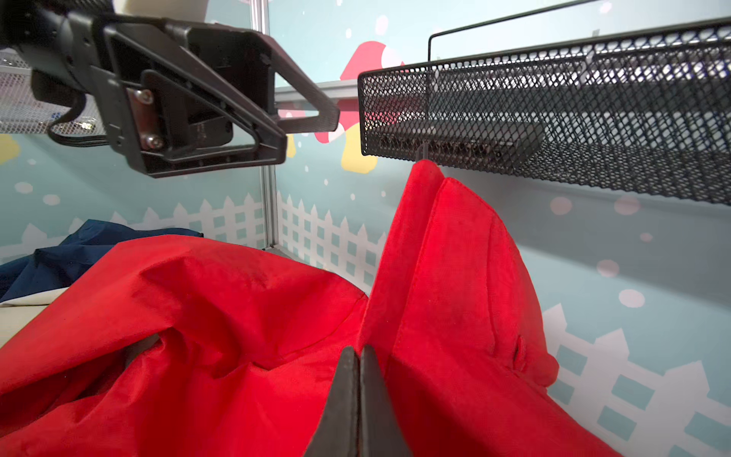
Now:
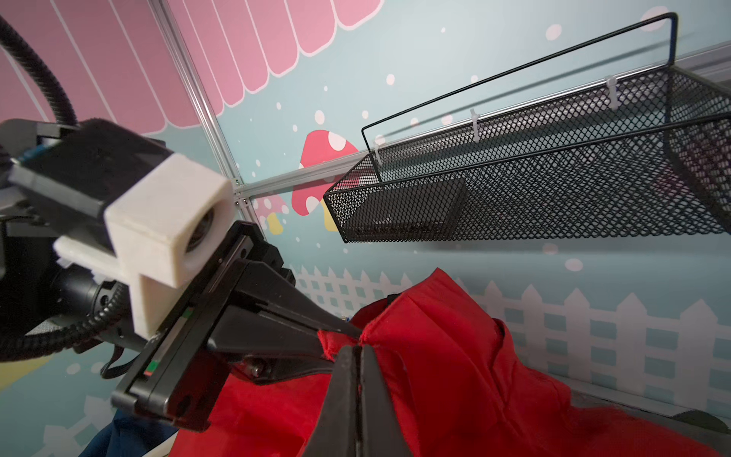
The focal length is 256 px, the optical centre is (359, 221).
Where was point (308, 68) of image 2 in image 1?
out of view
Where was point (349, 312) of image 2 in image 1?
[332, 266]
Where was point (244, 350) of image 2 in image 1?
moved
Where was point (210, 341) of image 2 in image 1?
moved
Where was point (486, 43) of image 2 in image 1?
out of view
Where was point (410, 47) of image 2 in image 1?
out of view
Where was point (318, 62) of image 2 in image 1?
out of view
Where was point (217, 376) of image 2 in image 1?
moved
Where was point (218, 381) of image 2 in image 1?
moved
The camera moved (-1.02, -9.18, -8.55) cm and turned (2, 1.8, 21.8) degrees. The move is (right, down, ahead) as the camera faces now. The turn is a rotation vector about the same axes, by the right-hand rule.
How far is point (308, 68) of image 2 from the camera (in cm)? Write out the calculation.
Same point in image 1: out of view, so can't triangulate
Depth by eye ≈ 52.4 cm
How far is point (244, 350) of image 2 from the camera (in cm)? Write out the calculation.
Same point in image 1: it moved, so can't triangulate
Depth by eye ≈ 12.5 cm
